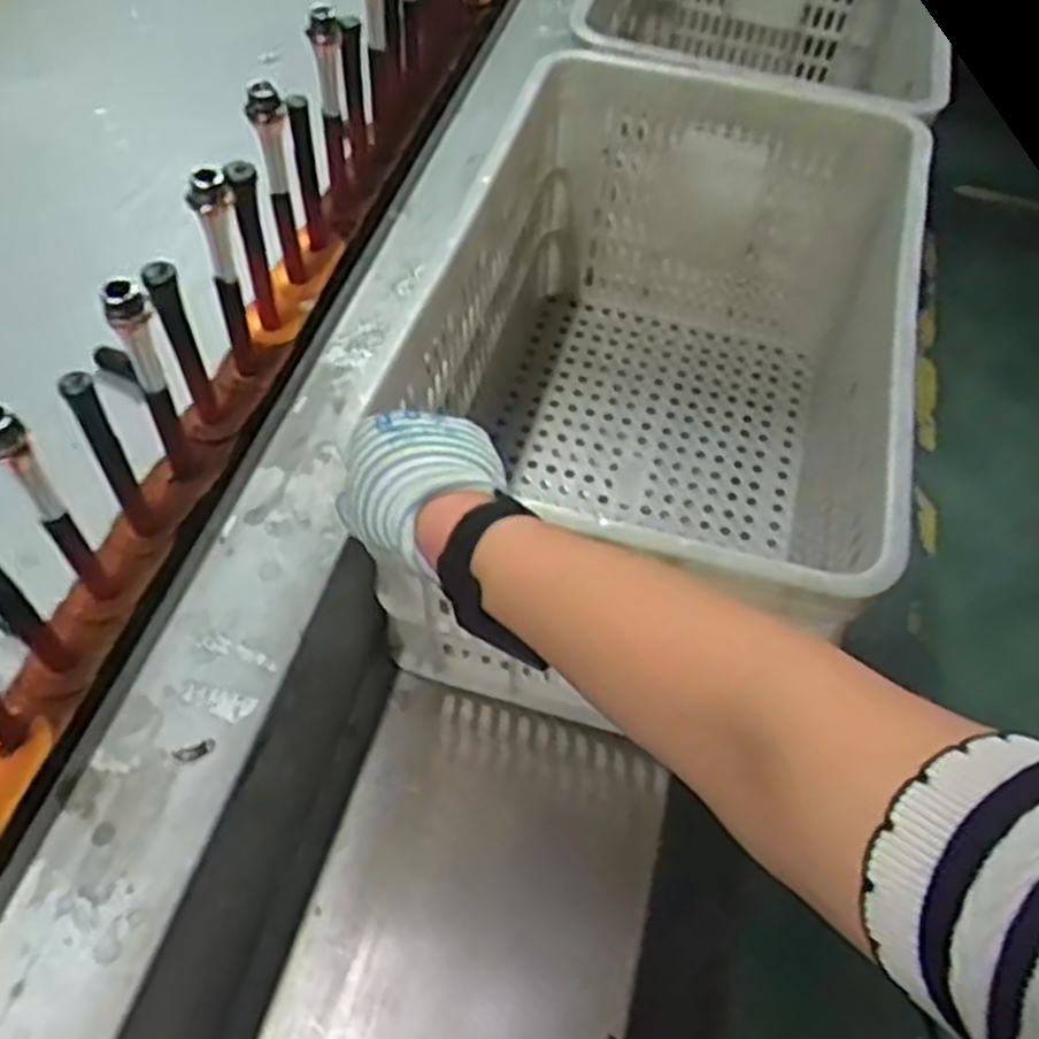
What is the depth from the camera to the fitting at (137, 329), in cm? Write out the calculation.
Edge pixels: (110, 280), (161, 391)
Real span across the view ≈ 7.4 cm
Span in pixels = √((161 - 110)² + (391 - 280)²) = 122 px
Focal length ≈ 920 px
Depth = focal length × real span / span in pixels = 920 × 7.4 / 122 = 55.8 cm
